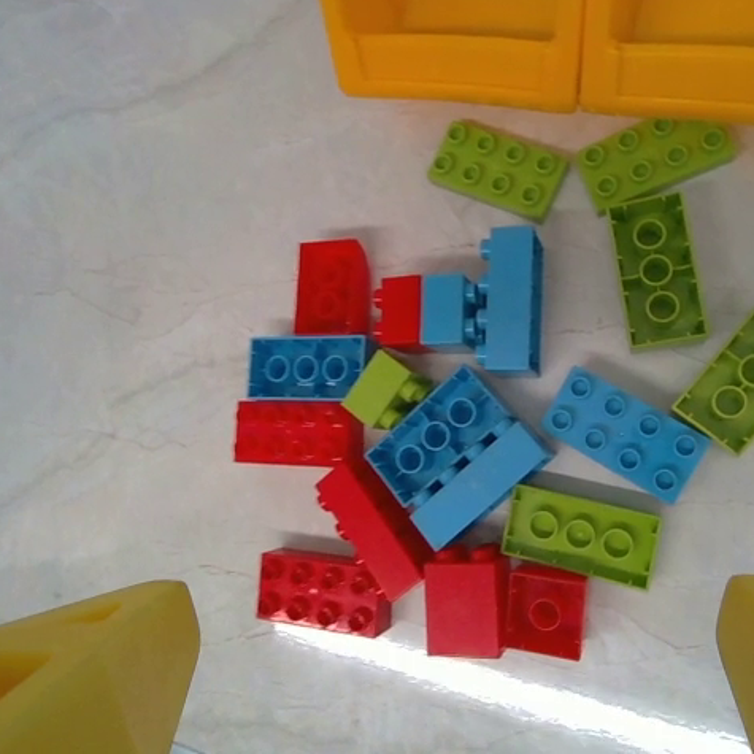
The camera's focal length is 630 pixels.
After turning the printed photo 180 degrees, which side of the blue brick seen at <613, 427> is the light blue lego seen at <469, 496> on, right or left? right
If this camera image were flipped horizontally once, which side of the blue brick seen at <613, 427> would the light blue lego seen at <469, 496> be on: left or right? right
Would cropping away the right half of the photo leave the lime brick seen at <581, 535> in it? no
